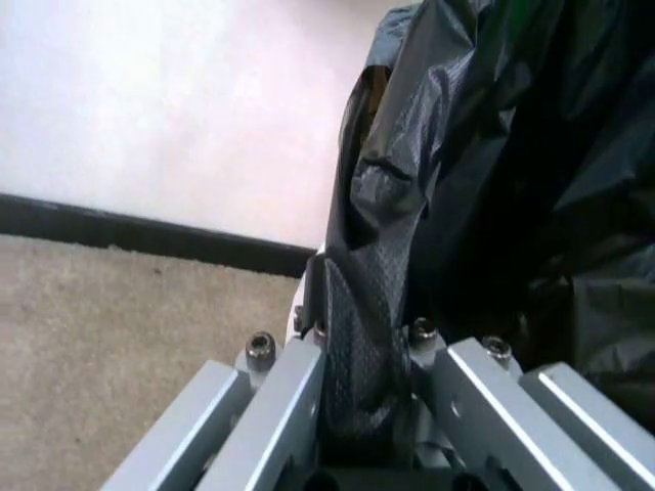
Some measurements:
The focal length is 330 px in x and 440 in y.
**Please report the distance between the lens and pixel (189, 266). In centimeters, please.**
56.4 cm

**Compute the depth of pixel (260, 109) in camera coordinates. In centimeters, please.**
47.5 cm

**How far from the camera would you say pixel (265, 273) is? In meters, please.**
0.608 m

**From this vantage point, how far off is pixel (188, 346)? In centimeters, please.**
47.4 cm

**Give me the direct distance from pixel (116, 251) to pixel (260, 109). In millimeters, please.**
295 mm

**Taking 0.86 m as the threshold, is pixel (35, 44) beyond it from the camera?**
no

